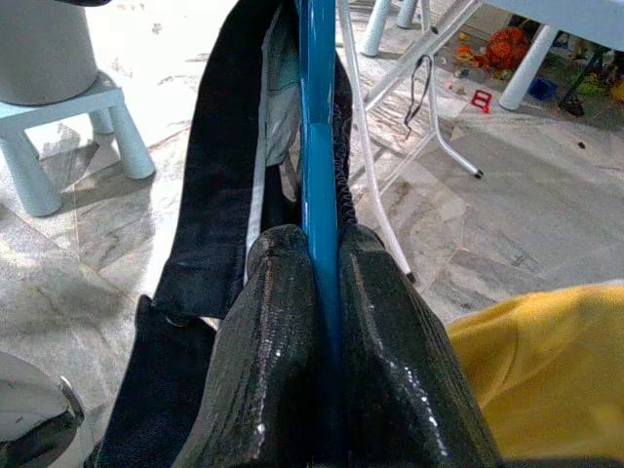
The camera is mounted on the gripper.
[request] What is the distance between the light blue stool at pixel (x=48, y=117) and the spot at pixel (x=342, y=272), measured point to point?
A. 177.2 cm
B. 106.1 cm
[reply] B
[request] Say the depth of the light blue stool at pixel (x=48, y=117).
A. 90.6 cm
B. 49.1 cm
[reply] A
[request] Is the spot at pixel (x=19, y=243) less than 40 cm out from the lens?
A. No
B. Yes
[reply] A
